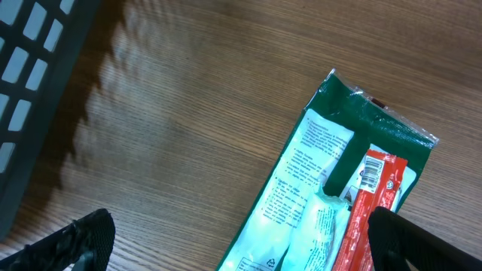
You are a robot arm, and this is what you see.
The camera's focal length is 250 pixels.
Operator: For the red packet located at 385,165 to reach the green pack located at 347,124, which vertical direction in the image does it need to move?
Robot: up
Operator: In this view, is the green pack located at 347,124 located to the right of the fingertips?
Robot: yes
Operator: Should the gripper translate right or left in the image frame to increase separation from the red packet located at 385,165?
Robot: left
